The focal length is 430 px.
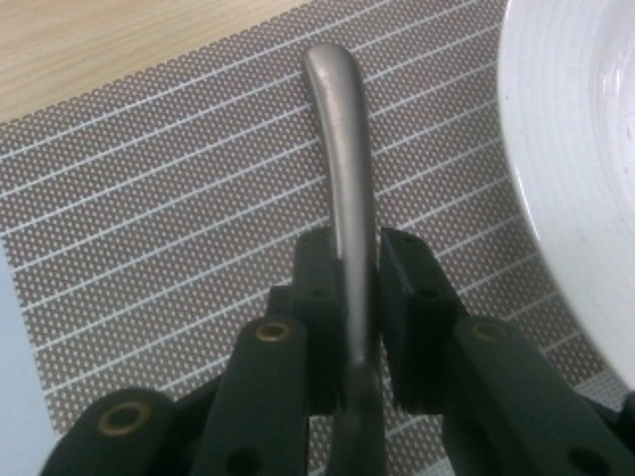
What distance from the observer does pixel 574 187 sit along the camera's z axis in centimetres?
10.3

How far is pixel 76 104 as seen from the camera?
0.465 feet

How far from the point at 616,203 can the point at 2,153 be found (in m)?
0.179

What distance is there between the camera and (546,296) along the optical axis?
0.419ft

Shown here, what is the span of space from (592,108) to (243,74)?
10.5 centimetres

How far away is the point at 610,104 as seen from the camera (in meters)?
0.124

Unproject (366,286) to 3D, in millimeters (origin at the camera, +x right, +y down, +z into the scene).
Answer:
(11, 11, 96)

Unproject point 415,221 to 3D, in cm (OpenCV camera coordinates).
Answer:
(3.0, -0.5, 13.3)

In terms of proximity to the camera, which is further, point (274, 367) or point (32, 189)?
point (32, 189)

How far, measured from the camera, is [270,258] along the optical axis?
0.130 meters

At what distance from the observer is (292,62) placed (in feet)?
0.478

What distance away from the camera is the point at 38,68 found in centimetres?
16.7

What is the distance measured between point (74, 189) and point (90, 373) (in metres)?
0.057

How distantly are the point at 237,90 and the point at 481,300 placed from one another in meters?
0.102

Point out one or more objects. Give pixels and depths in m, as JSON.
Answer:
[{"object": "striped placemat", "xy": [143, 199], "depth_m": 0.134}, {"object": "white plate", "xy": [630, 149], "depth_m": 0.130}]

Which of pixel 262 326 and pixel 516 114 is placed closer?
pixel 262 326

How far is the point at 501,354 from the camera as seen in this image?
0.065 meters
